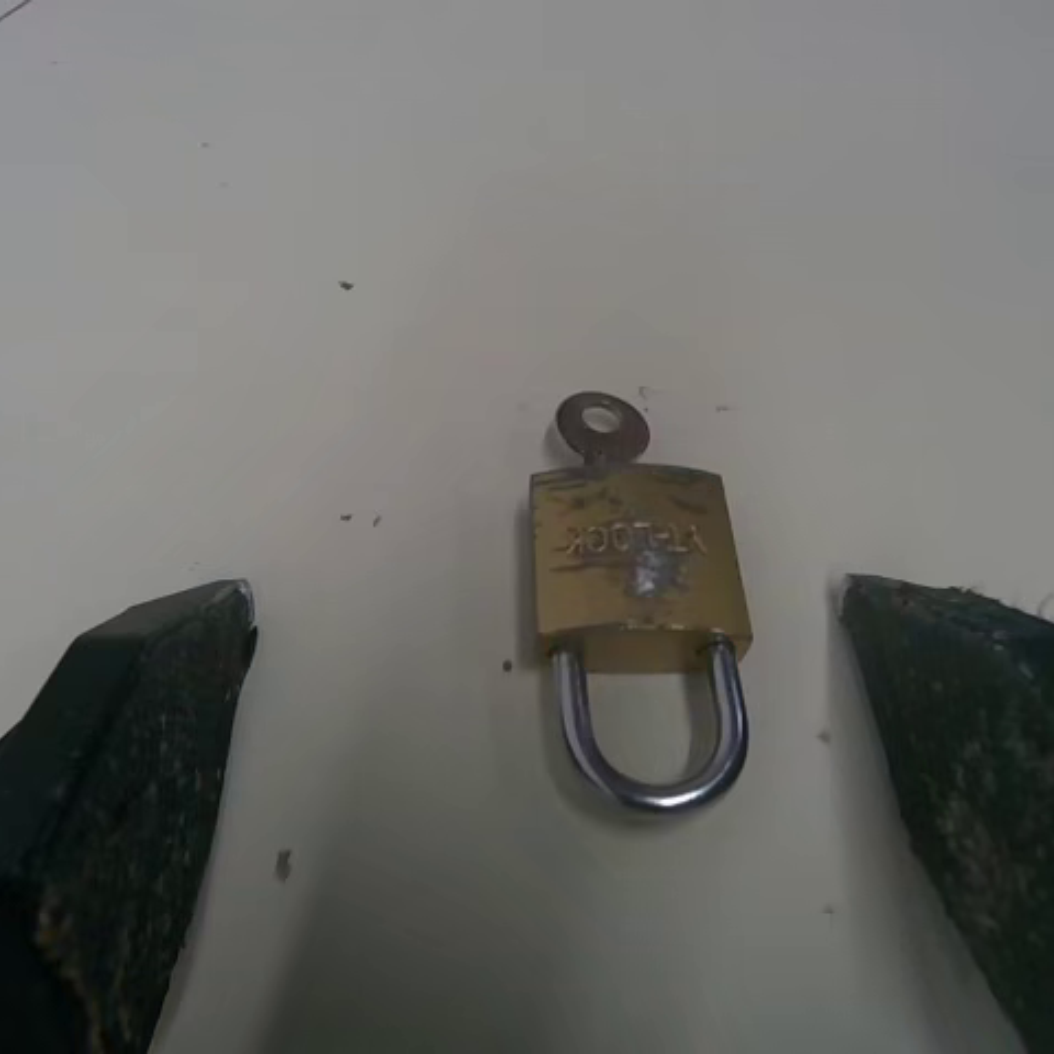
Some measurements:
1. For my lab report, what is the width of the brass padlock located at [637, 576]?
23 millimeters
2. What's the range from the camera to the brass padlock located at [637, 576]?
Around 94 millimeters.
